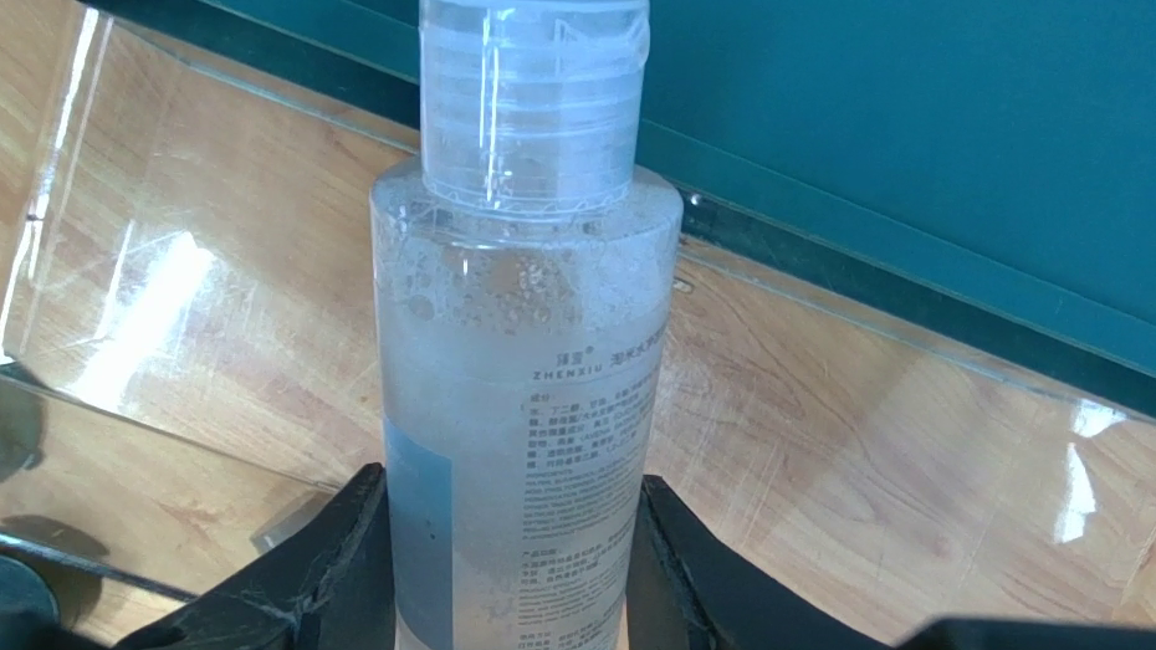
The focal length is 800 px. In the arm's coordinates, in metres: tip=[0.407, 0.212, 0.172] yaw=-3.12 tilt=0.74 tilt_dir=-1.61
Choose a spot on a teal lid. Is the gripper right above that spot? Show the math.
Teal lid: pixel (951, 155)
Going straight down, the gripper lands at: (518, 487)
Offset right in the image ≈ 0.073 m
Offset up in the image ≈ 0.059 m
Image right, in the arm's axes = (cos(yaw), sin(yaw)) = (cos(-3.12), sin(-3.12)) = (-1.000, -0.022)
Image up, in the arm's axes = (-sin(yaw), cos(yaw)) = (0.022, -1.000)
Move = offset right × image right + offset up × image up = 0.073 × (-1.000, -0.022) + 0.059 × (0.022, -1.000) = (-0.072, -0.061) m
Target = tip + move = (0.407, 0.212) + (-0.072, -0.061) = (0.335, 0.151) m
Length of the move = √((-0.072)² + (-0.061)²) = 0.094 m
Lined up (within 0.02 m)? 0.094 ≥ 0.02, so no
